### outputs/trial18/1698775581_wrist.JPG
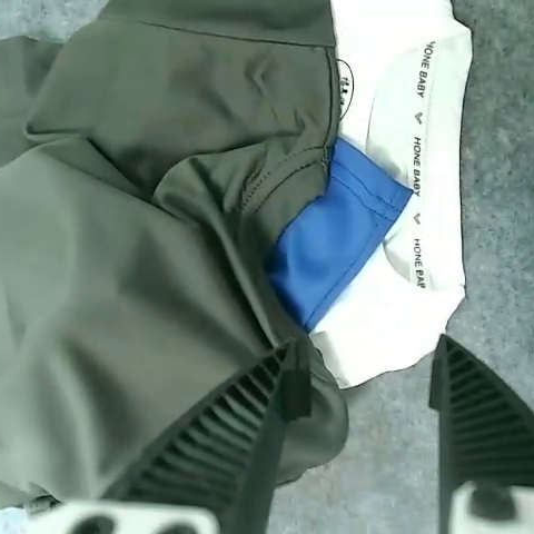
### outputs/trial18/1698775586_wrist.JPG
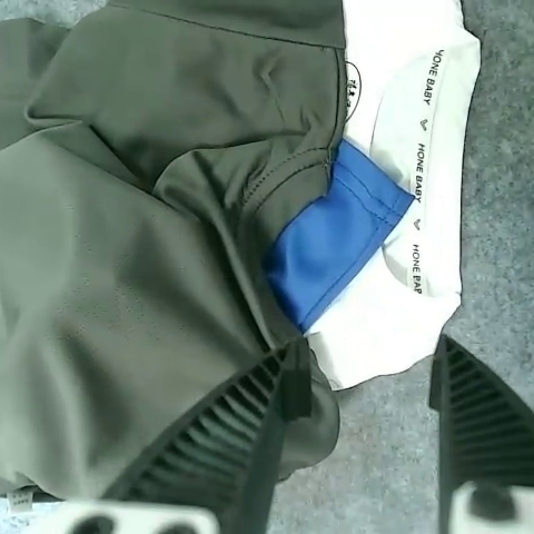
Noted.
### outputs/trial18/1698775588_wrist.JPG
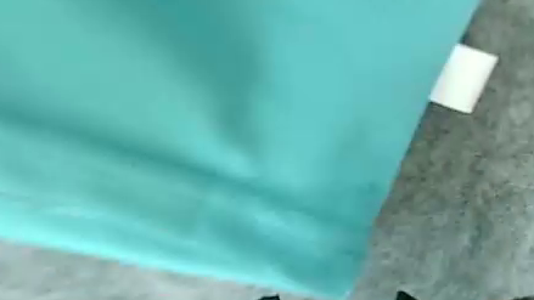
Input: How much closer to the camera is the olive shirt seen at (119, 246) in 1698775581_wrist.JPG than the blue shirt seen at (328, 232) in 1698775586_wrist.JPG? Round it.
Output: 3 centimeters
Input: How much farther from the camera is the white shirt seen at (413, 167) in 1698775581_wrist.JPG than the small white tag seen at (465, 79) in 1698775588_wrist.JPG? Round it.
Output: 11 centimeters
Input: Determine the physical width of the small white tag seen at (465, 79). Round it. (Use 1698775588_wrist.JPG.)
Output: 1 centimeter
